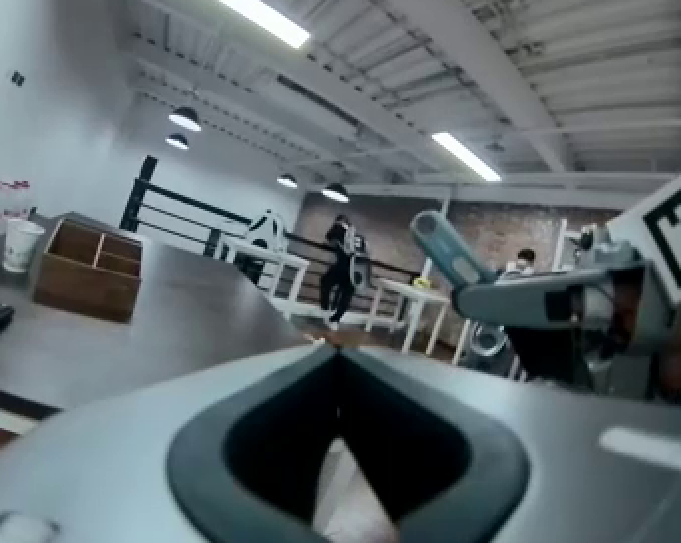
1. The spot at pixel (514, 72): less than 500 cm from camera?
yep
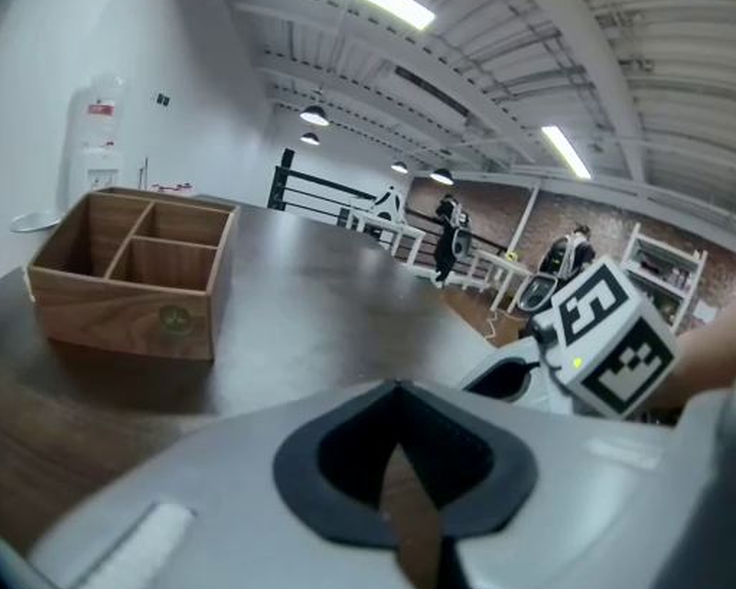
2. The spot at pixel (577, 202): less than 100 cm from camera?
nope
